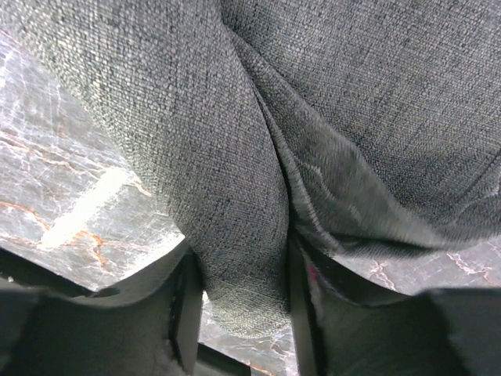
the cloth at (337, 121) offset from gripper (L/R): 1.5 inches to the right
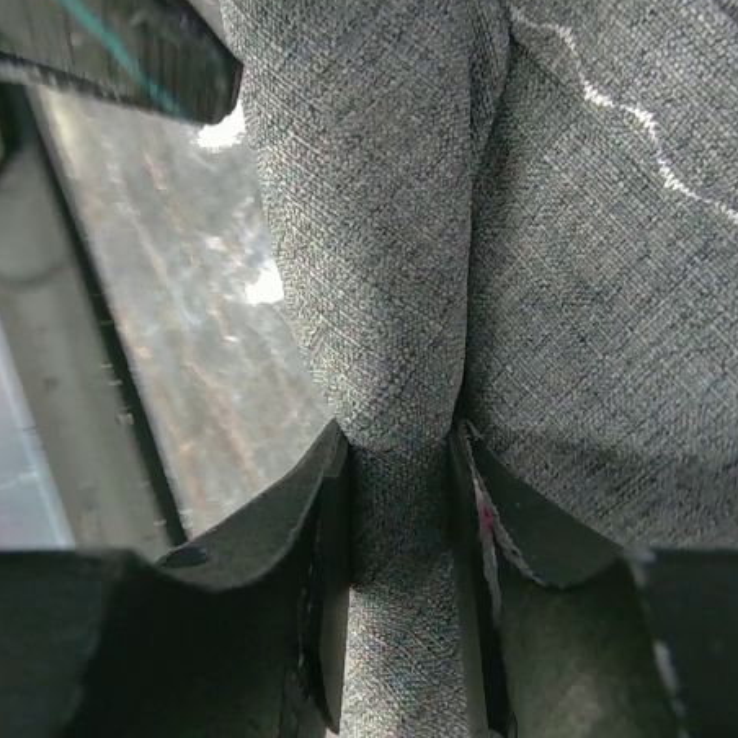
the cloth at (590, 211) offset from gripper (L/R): 1.4 inches to the right
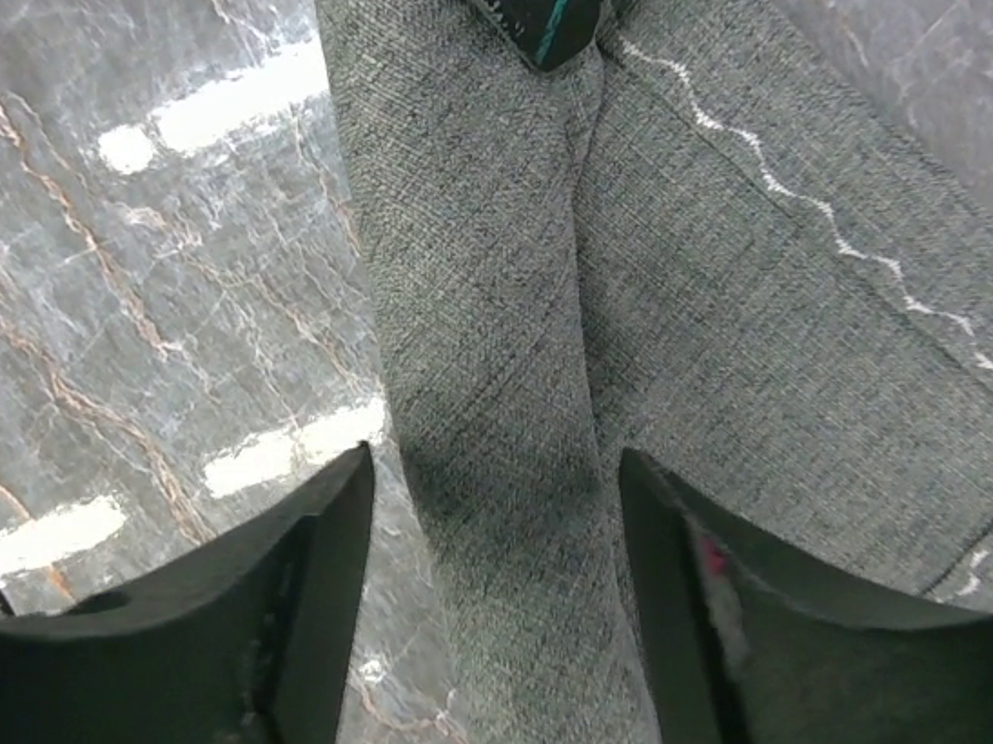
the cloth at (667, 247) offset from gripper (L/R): 1.6 inches to the right
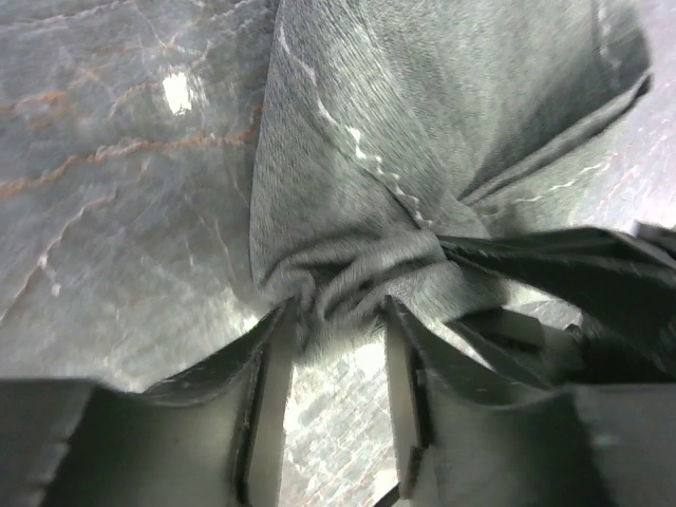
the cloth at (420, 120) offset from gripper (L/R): 1.4 inches to the right
